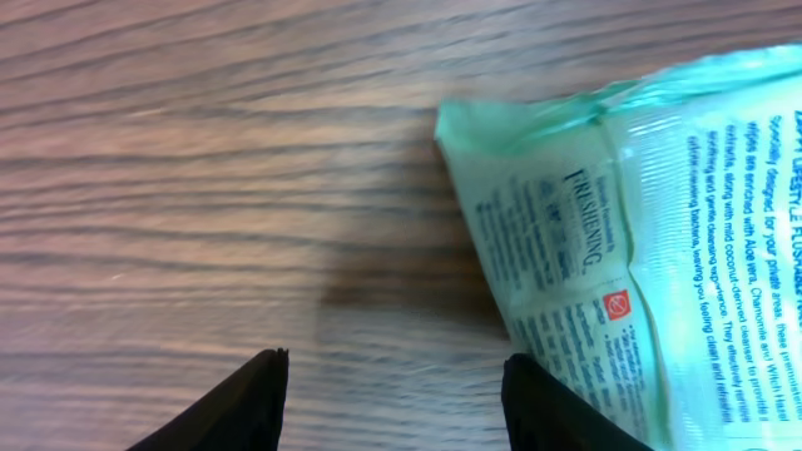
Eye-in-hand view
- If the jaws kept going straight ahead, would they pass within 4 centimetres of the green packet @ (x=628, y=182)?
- no
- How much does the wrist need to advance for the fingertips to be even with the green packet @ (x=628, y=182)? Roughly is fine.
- That'd be 2 centimetres.
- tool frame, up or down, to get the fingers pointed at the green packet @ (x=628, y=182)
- It's up.
